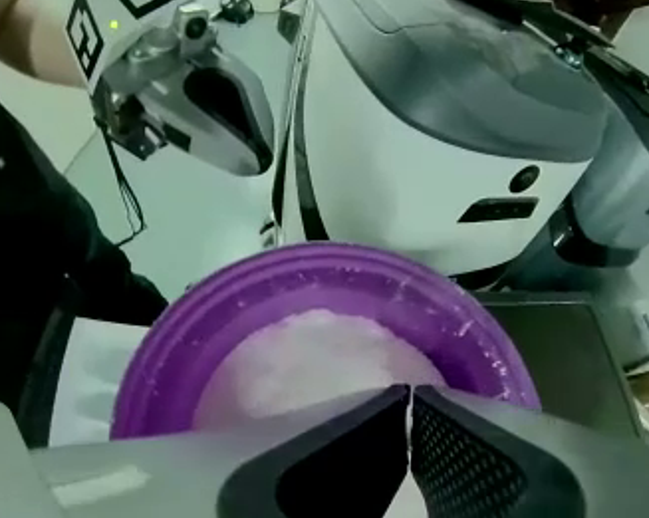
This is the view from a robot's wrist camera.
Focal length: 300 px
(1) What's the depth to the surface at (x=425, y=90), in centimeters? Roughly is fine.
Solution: Approximately 27 cm
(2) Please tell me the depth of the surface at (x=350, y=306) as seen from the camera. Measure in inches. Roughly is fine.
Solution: Approximately 7 in
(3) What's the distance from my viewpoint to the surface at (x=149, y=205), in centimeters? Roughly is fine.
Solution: Approximately 142 cm
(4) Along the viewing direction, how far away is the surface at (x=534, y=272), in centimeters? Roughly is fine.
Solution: Approximately 79 cm
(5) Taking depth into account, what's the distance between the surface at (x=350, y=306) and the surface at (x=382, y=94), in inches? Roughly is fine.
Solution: Approximately 10 in
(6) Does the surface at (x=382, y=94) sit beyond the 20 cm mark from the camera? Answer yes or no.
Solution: Yes
